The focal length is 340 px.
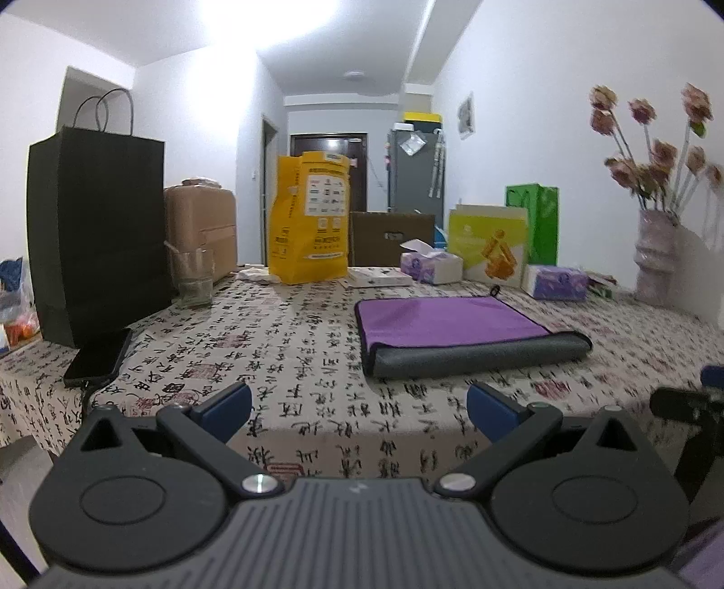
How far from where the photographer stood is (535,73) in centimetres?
120.6

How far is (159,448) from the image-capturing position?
0.257 ft

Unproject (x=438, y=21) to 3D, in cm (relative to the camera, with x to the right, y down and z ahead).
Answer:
(63.0, -225.7, 197.8)

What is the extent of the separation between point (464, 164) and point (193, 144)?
2420 millimetres

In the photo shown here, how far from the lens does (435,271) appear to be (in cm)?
75.7

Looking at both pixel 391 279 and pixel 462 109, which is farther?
pixel 462 109

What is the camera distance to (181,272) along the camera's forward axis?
1.834 ft

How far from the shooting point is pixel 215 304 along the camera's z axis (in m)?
0.59

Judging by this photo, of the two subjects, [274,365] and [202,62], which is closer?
[274,365]

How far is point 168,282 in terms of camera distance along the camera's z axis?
563mm

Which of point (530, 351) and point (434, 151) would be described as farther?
point (434, 151)

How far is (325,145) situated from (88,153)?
4868 millimetres

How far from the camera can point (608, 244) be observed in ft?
2.99

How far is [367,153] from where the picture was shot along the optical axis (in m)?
4.71

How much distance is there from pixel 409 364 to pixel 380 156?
4898 mm

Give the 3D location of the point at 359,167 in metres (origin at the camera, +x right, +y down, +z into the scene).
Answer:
(-0.011, -2.003, 4.791)

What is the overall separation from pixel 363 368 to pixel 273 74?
4.31 metres
